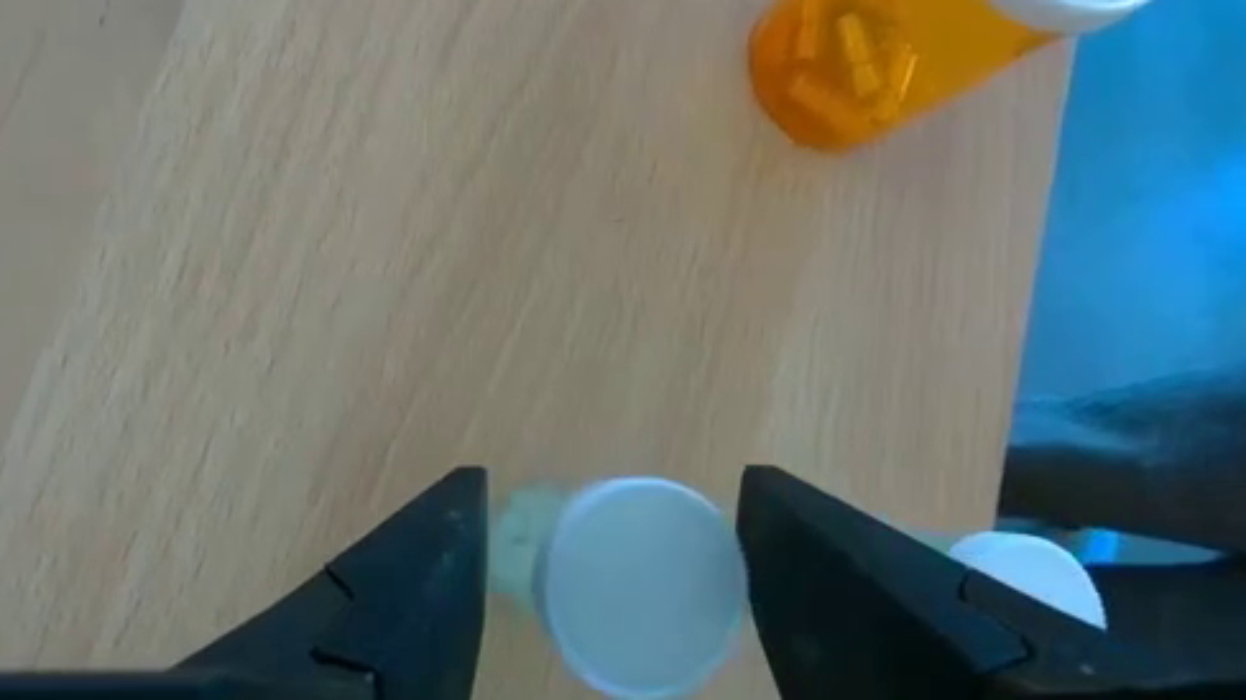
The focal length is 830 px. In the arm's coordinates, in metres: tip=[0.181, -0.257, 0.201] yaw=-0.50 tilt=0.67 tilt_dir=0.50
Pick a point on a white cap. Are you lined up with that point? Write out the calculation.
White cap: pixel (637, 586)
Going straight down, the gripper lands at: (605, 513)
Error right in the image ≈ -0.003 m
Error up in the image ≈ -0.009 m
Image right, in the arm's axes = (cos(yaw), sin(yaw)) = (cos(-0.50), sin(-0.50)) = (0.878, -0.479)
Image up, in the arm's axes = (-sin(yaw), cos(yaw)) = (0.479, 0.878)
Move = error right × image right + error up × image up = -0.003 × (0.878, -0.479) + (-0.009) × (0.479, 0.878) = (-0.007, -0.006) m
New position = tip + move = (0.181, -0.257) + (-0.007, -0.006) = (0.174, -0.263) m
Distance to move = √((-0.007)² + (-0.006)²) = 0.009 m
Lined up (within 0.02 m)? 0.009 < 0.02, so yes
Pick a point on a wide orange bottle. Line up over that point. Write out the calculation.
Wide orange bottle: pixel (930, 14)
Going straight down, the gripper lands at: (605, 513)
Error right in the image ≈ 0.057 m
Error up in the image ≈ 0.082 m
Image right, in the arm's axes = (cos(yaw), sin(yaw)) = (cos(-0.50), sin(-0.50)) = (0.878, -0.479)
Image up, in the arm's axes = (-sin(yaw), cos(yaw)) = (0.479, 0.878)
Move = error right × image right + error up × image up = 0.057 × (0.878, -0.479) + 0.082 × (0.479, 0.878) = (0.089, 0.045) m
New position = tip + move = (0.181, -0.257) + (0.089, 0.045) = (0.270, -0.212) m
Distance to move = √(0.089² + 0.045²) = 0.100 m
Lined up before moving (within 0.02 m)? 0.100 ≥ 0.02, so no
